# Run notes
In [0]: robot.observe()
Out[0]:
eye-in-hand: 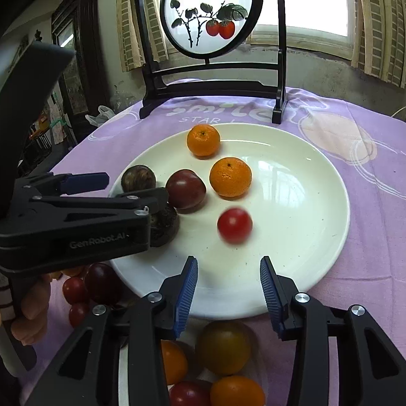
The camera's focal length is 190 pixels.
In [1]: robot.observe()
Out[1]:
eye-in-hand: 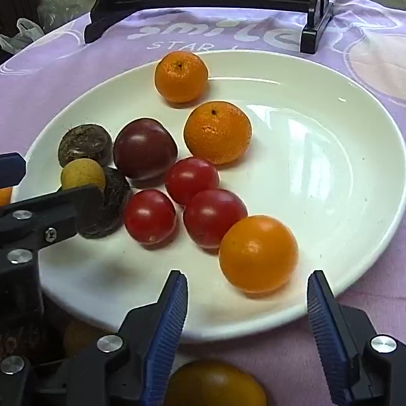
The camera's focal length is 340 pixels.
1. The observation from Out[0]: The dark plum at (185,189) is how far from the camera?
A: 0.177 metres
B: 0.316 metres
A
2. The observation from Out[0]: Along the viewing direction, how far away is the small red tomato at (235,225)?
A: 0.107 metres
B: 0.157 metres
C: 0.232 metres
B
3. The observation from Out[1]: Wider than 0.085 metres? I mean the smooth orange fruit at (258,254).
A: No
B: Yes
A
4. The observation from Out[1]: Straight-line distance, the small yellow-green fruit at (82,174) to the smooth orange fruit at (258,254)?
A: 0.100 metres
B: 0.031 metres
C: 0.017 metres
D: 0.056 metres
A
